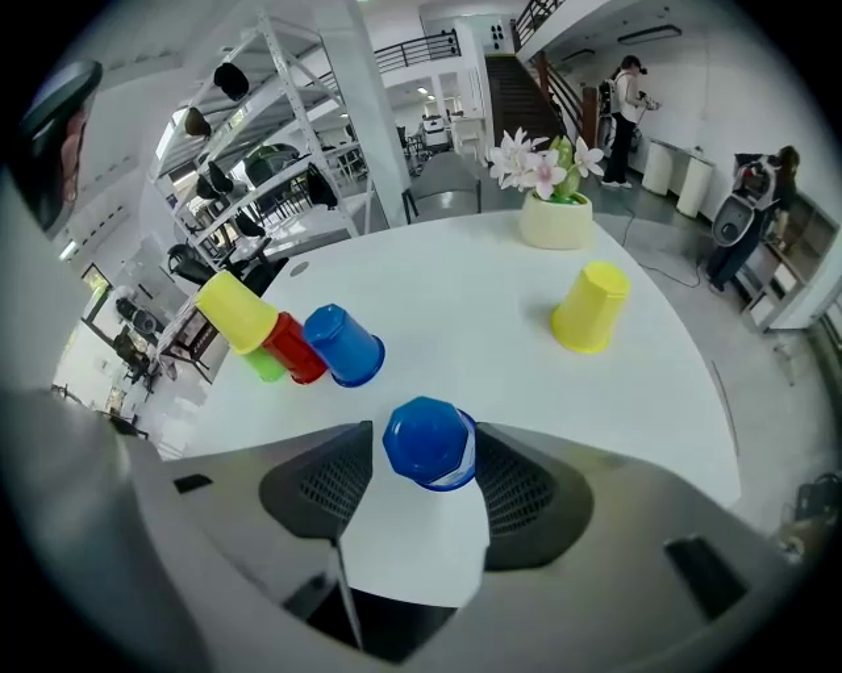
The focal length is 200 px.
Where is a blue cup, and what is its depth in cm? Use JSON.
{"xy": [351, 354], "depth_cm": 19.1}
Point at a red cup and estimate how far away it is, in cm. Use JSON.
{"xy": [287, 345], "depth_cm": 19.0}
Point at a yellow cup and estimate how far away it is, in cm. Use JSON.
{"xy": [583, 321], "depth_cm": 16.0}
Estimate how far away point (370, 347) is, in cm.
21.2
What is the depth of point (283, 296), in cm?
38.4
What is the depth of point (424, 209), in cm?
134.6
